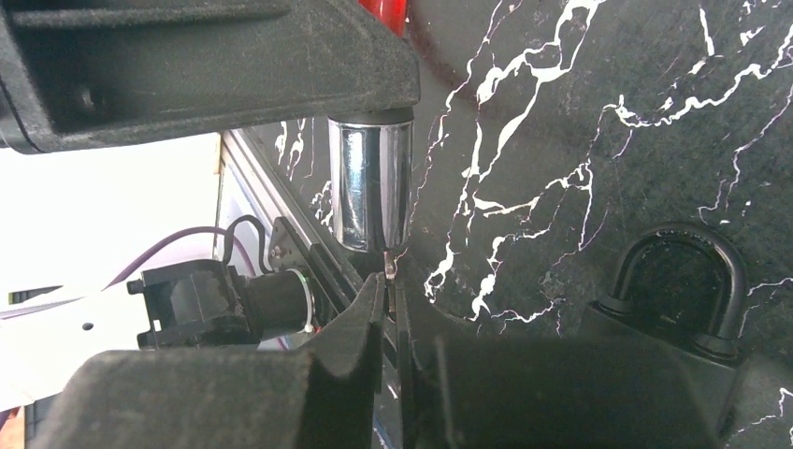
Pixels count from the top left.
Question: On a mirror-reversed display of this view, which side of the cylinder at (372,135) would the black padlock show up on, right or left?
Answer: left

Question: If a box is put right beside the cylinder at (372,135) on its right-hand side in the picture, is it horizontally closer to the black padlock than the cylinder at (372,135) is?
Answer: yes

